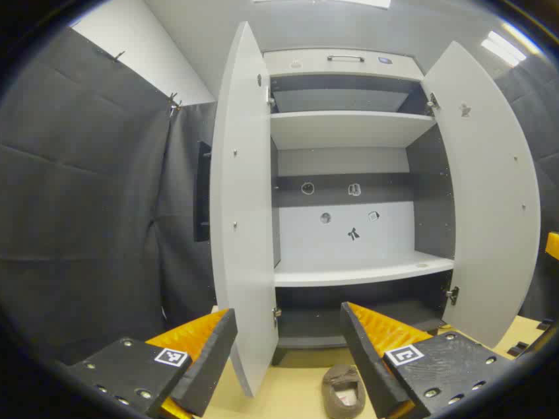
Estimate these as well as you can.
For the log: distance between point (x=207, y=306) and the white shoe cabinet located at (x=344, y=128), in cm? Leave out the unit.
117.0
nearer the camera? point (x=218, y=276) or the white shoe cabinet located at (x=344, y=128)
point (x=218, y=276)
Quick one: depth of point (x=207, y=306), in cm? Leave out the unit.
102.1
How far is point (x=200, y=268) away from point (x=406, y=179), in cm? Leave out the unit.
107.7
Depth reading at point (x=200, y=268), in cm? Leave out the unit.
104.1
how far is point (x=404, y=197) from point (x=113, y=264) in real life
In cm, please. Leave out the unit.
127.3
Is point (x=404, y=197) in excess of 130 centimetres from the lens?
no
